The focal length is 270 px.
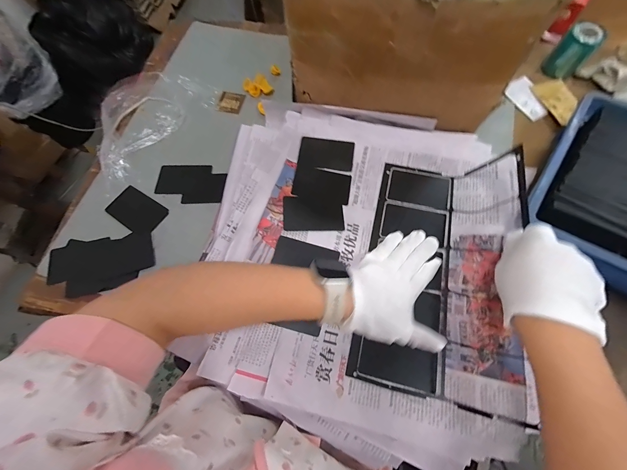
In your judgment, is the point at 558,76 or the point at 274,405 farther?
the point at 558,76

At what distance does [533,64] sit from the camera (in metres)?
0.473

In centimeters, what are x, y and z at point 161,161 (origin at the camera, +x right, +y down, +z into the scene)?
(-25.1, -12.1, 44.6)

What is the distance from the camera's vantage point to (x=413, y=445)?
0.925 ft

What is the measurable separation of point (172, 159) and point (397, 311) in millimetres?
429

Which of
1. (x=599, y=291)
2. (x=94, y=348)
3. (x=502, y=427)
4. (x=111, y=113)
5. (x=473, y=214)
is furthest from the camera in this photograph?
(x=111, y=113)

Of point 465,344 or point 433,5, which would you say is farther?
point 465,344

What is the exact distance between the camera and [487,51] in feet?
0.994

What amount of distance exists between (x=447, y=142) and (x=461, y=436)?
0.373 meters

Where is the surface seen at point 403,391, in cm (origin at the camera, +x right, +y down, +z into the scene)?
(9.9, 17.2, 29.8)

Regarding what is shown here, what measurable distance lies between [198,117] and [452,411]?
55.5cm

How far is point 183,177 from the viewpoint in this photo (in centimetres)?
42.9

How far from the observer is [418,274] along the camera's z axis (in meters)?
0.345

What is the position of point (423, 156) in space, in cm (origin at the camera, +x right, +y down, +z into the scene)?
(16.7, -12.0, 41.2)

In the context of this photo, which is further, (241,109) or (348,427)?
(241,109)

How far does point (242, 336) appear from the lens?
1.051ft

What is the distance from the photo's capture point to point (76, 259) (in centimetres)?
38.0

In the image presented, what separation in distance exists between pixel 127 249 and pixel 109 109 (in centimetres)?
23.5

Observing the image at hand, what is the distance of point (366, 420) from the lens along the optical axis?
11.40 inches

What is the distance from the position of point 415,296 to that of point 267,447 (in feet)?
0.723

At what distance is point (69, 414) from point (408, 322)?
0.959 feet

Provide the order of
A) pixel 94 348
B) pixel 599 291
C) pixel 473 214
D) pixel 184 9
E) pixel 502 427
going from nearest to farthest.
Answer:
pixel 94 348 < pixel 599 291 < pixel 502 427 < pixel 473 214 < pixel 184 9

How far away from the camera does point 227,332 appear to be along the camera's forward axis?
0.322m
